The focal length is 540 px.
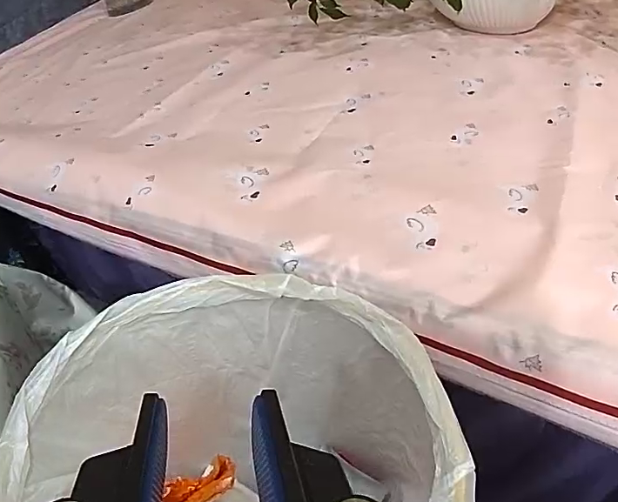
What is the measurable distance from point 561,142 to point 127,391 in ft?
1.162

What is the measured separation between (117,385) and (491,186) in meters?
0.275

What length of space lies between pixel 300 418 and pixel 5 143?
0.423 m

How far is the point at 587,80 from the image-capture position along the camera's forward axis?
1.402 ft

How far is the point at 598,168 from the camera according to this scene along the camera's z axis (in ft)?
1.094

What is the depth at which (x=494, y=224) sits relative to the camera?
307 millimetres

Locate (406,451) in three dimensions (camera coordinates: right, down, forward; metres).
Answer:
(0.062, 0.119, 0.307)

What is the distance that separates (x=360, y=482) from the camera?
1.208 ft

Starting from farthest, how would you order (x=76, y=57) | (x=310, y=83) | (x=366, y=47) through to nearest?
1. (x=76, y=57)
2. (x=366, y=47)
3. (x=310, y=83)

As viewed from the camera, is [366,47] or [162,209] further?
[366,47]

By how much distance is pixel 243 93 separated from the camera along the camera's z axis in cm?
51.2

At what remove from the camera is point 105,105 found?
22.50 inches

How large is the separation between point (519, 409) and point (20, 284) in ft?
1.511

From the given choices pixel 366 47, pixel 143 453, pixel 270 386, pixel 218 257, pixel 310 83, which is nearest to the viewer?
pixel 143 453

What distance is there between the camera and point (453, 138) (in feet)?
1.271

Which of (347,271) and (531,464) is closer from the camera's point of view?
(347,271)

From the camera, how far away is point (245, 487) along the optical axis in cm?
42.2

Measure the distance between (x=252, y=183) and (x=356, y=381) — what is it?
0.501 ft

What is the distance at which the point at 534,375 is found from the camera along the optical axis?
0.782ft

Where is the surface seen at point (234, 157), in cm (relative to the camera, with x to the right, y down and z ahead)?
(-5.6, -7.1, 40.7)

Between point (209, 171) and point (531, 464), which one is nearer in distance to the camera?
point (209, 171)

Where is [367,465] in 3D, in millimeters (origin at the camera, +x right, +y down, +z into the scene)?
(48, 158, 378)

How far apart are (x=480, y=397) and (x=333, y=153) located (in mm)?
209
